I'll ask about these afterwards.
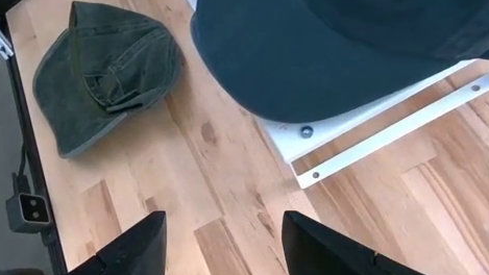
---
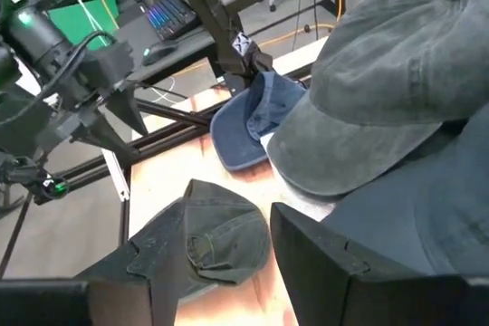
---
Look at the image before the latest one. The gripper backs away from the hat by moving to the right.
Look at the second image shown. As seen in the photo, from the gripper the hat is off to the right.
